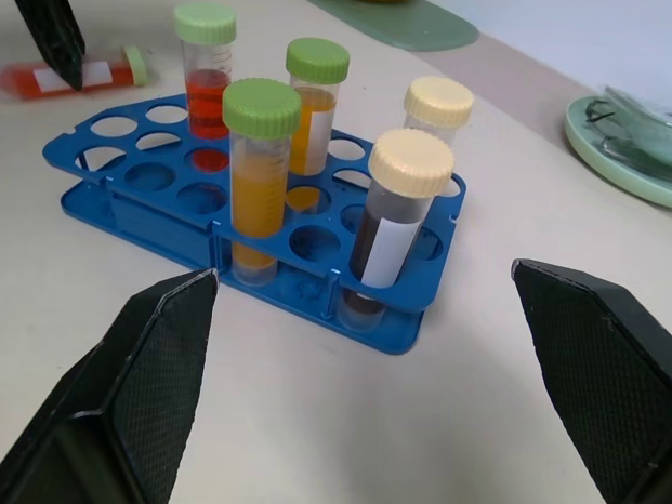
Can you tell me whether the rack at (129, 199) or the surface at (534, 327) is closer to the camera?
the surface at (534, 327)
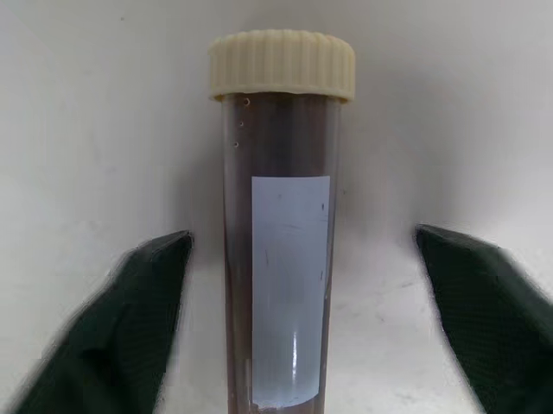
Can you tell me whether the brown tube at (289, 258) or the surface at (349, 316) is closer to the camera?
the brown tube at (289, 258)
